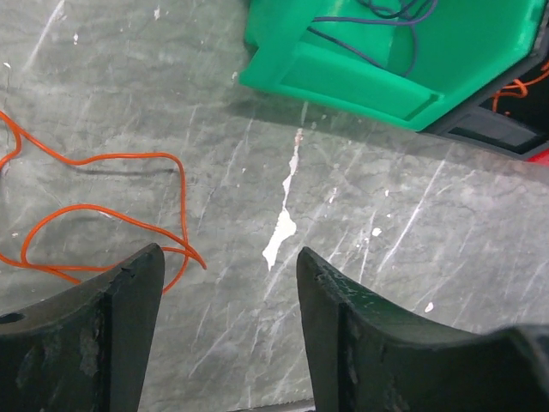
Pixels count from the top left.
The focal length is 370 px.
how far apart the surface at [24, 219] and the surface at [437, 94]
0.216 metres
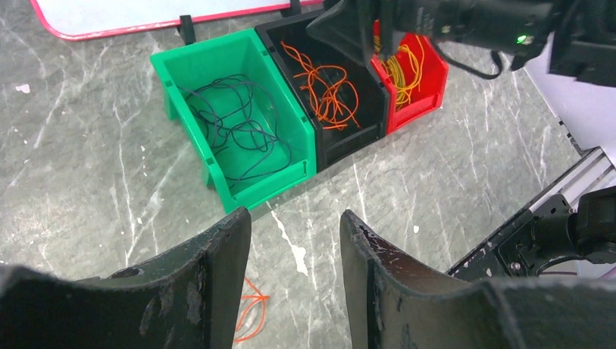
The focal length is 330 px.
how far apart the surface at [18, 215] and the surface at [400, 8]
0.402 metres
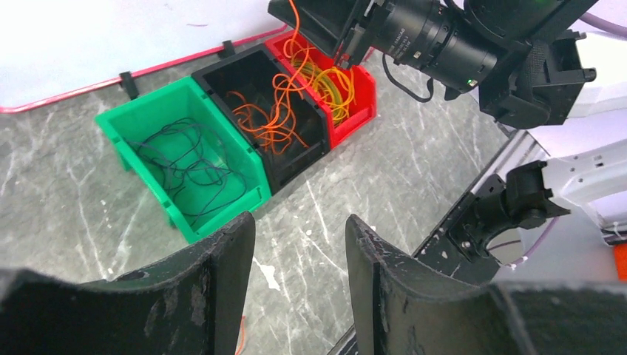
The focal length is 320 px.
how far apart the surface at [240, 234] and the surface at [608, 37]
0.348 metres
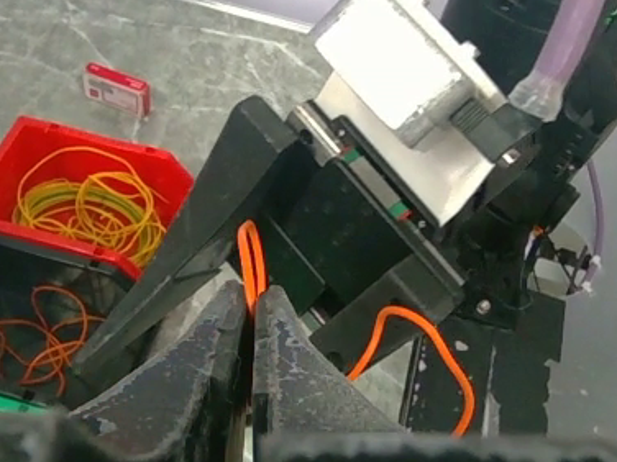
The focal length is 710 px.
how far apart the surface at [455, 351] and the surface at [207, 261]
0.419 metres
